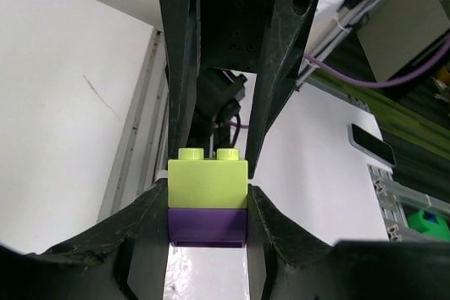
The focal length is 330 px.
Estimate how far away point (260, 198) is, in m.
0.122
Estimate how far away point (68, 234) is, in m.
0.401
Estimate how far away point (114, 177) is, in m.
0.474
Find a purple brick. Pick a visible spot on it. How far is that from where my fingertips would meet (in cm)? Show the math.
Where the fingertips would meet: pixel (208, 191), depth ≈ 14.9 cm
Purple brick: pixel (194, 227), depth ≈ 13.4 cm
Ahead = object depth − fingertip depth = 13.4 − 14.9 = -1.5 cm
Right of the fingertips ≈ -0.5 cm
Down from the fingertips ≈ 1.3 cm
Straight-line distance = √(ahead² + right² + down²) = √((-1.5)² + (-0.5)² + 1.3²) = 2.0 cm
